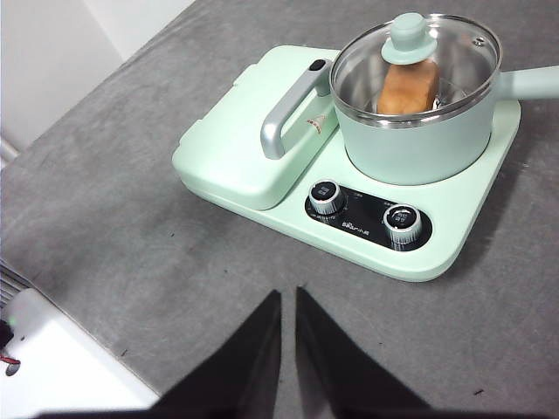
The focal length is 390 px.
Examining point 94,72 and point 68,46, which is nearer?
point 68,46

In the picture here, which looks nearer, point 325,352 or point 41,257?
point 325,352

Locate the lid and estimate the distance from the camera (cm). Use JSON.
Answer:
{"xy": [418, 65], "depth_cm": 36.4}

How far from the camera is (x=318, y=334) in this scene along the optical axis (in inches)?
3.59

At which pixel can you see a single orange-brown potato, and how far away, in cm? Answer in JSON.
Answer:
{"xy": [410, 88], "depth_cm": 37.0}

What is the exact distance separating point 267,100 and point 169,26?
1.989ft

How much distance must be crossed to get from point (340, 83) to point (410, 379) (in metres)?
0.288

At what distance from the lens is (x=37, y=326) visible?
1.670ft

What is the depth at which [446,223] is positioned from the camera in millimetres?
367

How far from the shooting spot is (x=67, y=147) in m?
0.755

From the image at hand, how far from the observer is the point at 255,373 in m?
0.077

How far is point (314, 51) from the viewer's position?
0.542 metres

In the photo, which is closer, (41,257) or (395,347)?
(395,347)

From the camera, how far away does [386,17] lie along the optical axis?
0.709m

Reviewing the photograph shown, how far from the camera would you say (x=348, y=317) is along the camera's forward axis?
1.302ft

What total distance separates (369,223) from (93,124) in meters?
0.636

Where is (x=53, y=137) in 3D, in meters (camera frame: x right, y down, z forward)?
(-0.469, -0.143, 0.797)

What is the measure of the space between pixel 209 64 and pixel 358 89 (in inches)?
18.93

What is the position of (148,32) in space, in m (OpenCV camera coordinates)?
(-0.469, -0.595, 1.340)
